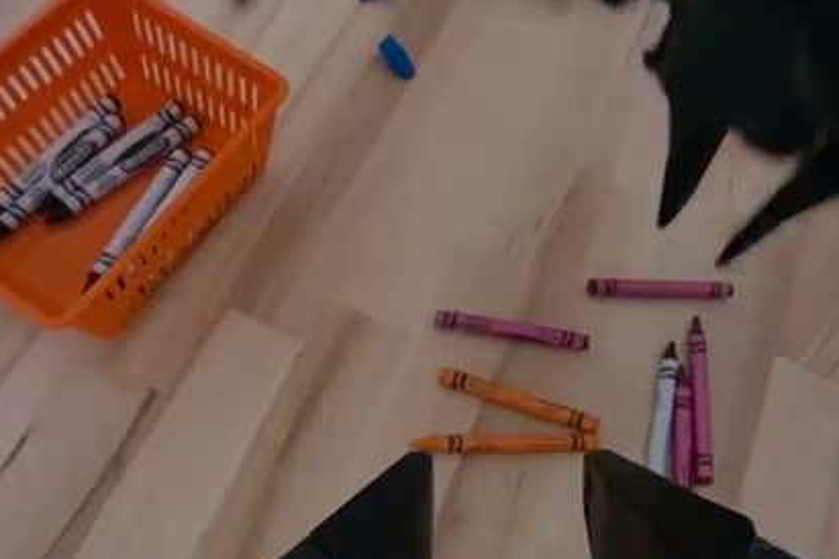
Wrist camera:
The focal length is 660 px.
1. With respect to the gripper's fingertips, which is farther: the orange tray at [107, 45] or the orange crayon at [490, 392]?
orange tray
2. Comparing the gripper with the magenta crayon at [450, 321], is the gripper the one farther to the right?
yes
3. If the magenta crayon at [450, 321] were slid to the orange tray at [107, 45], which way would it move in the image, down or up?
up
